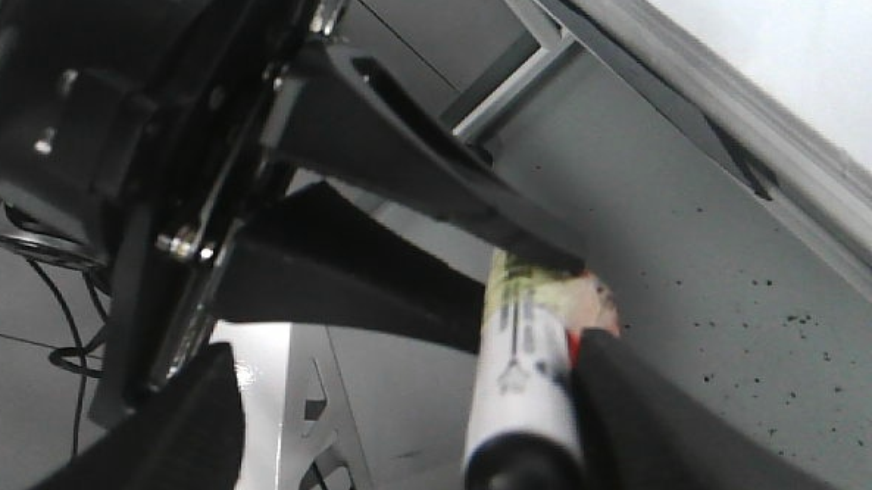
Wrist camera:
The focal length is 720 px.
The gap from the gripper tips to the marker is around 0.031 metres.
